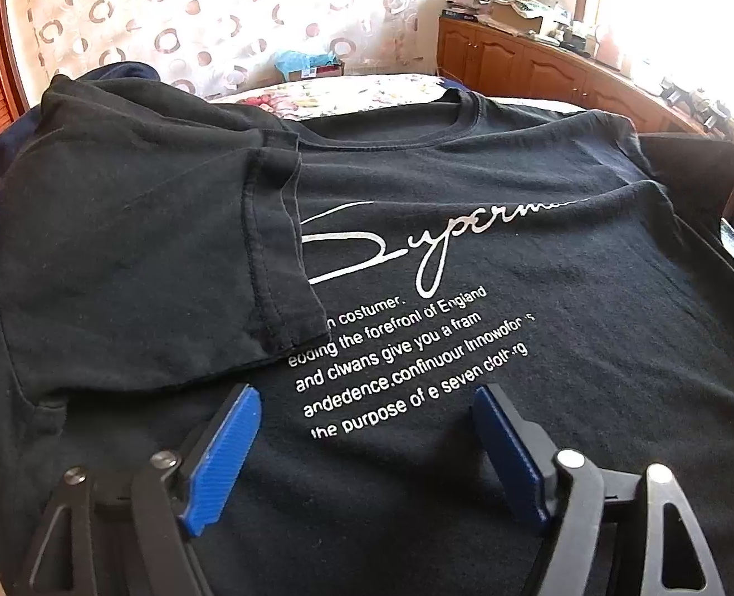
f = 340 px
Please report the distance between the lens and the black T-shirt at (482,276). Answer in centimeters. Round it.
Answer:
15
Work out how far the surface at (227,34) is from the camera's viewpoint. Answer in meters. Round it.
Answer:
1.25
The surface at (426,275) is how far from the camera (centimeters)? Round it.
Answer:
15
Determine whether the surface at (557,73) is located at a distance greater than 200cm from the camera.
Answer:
nope
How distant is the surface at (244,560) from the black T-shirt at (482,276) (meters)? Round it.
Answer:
0.14
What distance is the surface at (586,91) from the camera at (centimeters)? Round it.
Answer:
97
